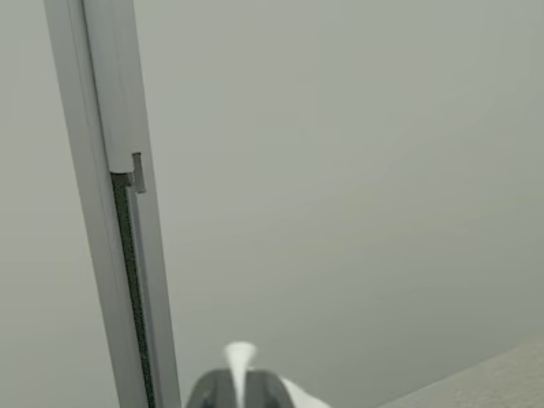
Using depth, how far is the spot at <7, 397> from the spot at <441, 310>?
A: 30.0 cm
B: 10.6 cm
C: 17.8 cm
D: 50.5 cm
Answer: D: 50.5 cm
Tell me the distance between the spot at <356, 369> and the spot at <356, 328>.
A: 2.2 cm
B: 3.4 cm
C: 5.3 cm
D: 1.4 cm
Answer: C: 5.3 cm
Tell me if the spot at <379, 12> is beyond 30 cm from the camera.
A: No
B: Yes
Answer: B: Yes
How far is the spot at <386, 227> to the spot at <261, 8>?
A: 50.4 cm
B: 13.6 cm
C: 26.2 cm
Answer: C: 26.2 cm
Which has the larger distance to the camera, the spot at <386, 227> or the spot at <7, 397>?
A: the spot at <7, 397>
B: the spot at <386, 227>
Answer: B: the spot at <386, 227>
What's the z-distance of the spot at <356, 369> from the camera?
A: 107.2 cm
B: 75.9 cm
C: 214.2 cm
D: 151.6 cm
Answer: B: 75.9 cm
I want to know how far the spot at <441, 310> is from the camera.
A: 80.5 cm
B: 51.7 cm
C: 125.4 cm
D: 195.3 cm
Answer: A: 80.5 cm
